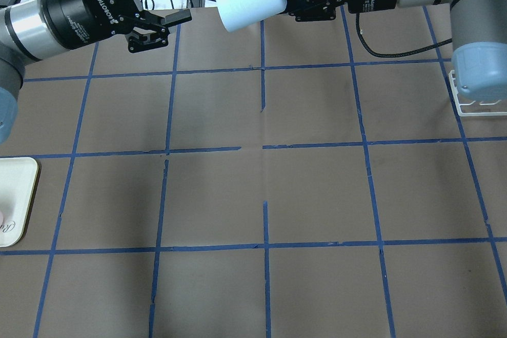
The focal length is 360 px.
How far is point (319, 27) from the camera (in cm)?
103.4
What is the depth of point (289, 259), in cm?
77.3
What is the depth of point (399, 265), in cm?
75.3
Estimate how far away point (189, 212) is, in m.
0.828
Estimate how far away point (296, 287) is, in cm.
74.3
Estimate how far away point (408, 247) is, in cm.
76.7
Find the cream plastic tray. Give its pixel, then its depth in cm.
(9, 182), 87.6 cm
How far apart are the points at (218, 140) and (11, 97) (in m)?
0.511
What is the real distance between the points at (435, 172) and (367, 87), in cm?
27.1
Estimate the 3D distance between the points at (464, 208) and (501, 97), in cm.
47.6
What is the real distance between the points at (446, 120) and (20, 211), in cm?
104.7
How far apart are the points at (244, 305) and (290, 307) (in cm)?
9.4
